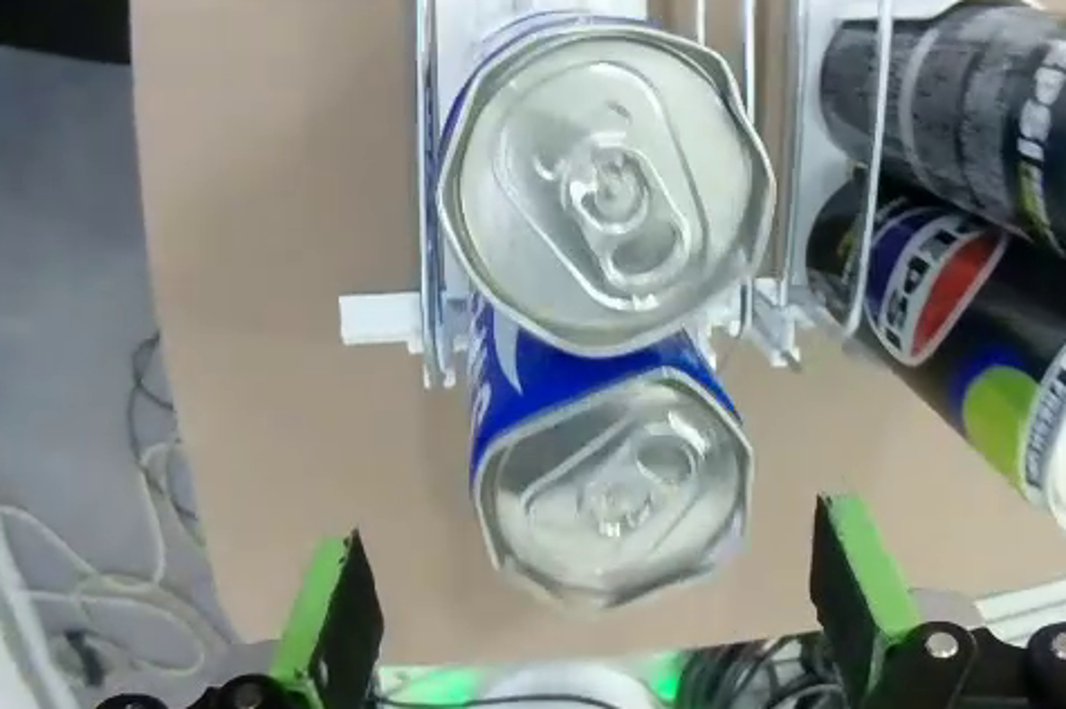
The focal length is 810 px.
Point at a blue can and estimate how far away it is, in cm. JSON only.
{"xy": [611, 463], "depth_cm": 13.6}
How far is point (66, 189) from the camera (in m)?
1.06
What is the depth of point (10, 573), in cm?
124.7
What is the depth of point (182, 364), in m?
0.27
